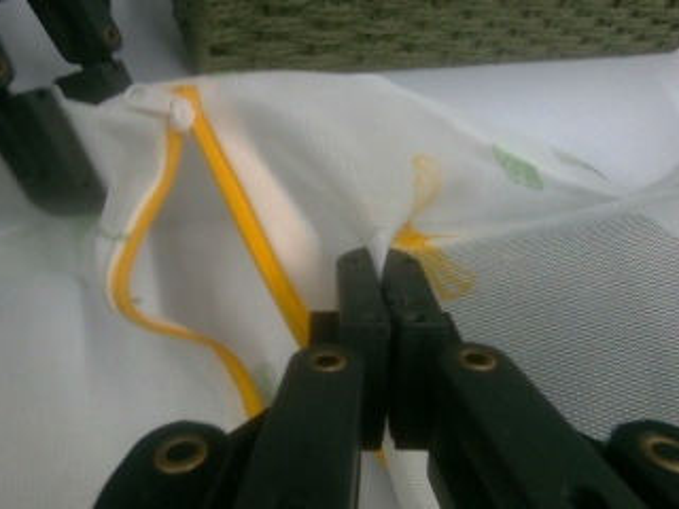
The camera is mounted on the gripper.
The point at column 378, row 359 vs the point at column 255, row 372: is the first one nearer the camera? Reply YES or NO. YES
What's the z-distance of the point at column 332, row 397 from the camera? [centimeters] 6.3 cm
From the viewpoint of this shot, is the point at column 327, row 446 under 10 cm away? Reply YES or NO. YES
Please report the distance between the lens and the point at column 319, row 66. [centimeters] 22.8 cm
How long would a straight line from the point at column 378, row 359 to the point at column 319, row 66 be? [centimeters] 18.6 cm
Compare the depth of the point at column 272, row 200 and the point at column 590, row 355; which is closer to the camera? The point at column 272, row 200
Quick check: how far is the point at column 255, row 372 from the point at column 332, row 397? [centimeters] 11.1 cm
